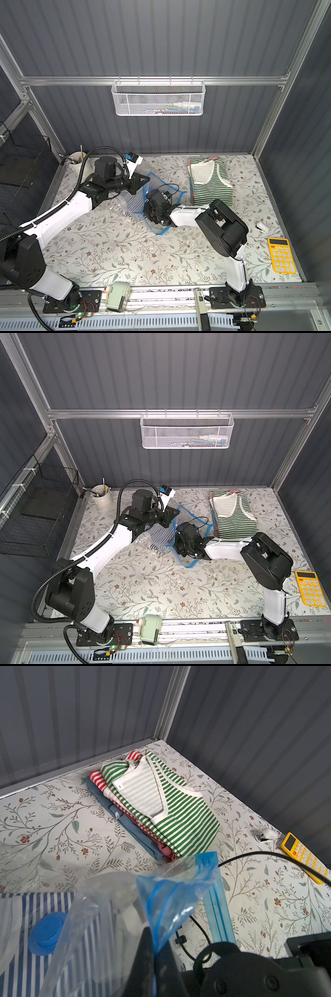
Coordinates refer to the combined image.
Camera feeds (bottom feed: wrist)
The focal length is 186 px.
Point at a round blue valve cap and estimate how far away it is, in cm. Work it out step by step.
Pixel: (47, 932)
Edges: (32, 927), (59, 937)
Apparent size = √((59 - 32)² + (937 - 927)²) = 29 px
Real size ≈ 3.9 cm
Distance = focal length · real size / apparent size = 186 · 3.9 / 29 = 25.0 cm
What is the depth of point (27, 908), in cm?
27.6
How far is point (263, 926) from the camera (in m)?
0.383
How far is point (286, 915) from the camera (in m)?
0.418
